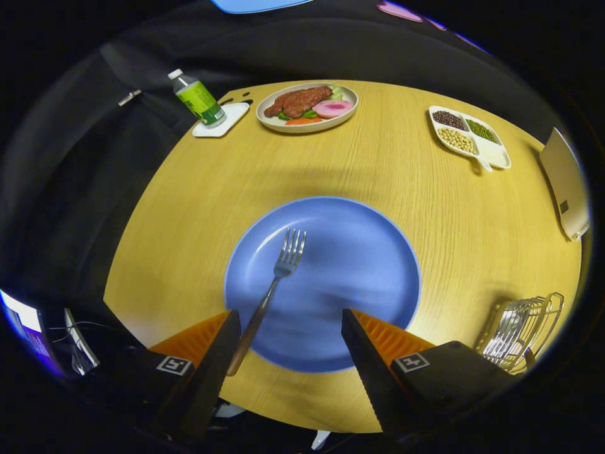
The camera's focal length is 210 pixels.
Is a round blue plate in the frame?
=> Yes.
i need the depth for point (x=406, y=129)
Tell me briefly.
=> The range from the camera to point (x=406, y=129) is 11.7in.
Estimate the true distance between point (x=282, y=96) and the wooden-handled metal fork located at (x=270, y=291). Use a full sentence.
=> A straight line from point (x=282, y=96) to the wooden-handled metal fork located at (x=270, y=291) would be 18.2in long.
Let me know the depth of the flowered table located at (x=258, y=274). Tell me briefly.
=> I don't see any flowered table in this image.
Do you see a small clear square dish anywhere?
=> No.
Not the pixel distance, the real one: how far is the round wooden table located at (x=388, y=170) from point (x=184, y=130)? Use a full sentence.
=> Measured in 3D, the distance from the round wooden table located at (x=388, y=170) to point (x=184, y=130) is 36.0in.
